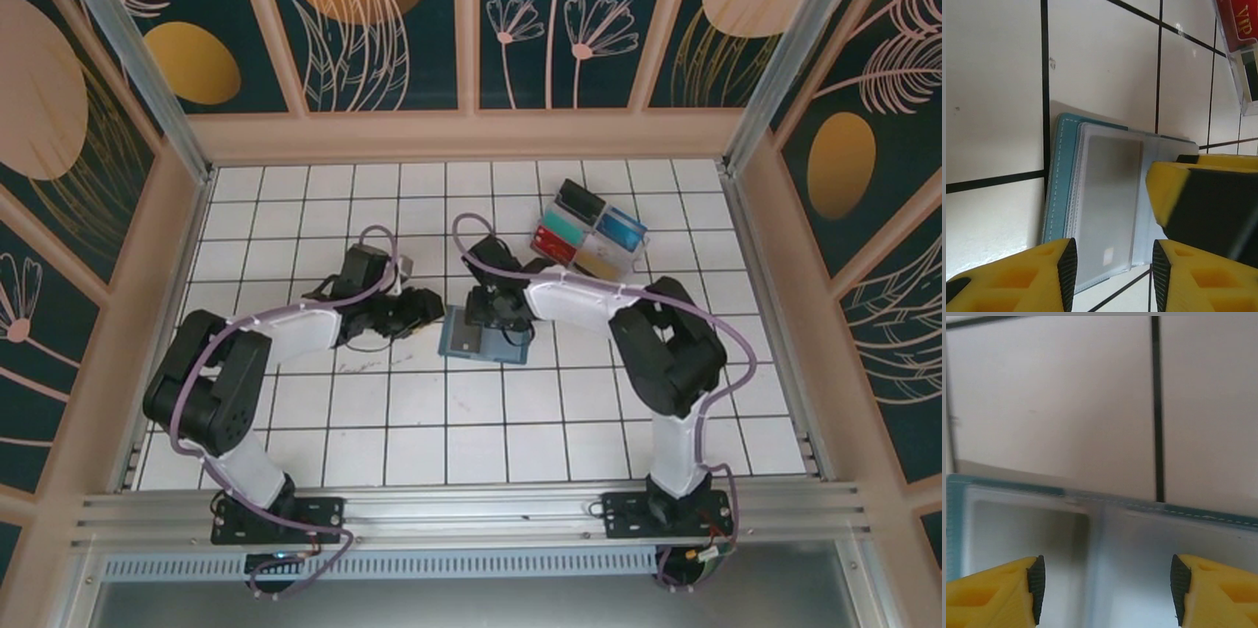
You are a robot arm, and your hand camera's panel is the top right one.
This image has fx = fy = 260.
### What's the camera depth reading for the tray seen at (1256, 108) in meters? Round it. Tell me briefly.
Maybe 0.34 m.

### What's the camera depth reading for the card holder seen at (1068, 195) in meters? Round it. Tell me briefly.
Maybe 0.14 m.

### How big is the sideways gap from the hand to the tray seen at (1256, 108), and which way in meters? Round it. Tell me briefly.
About 0.19 m right.

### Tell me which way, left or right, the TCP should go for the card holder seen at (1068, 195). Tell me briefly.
Left, as far as I can tell.

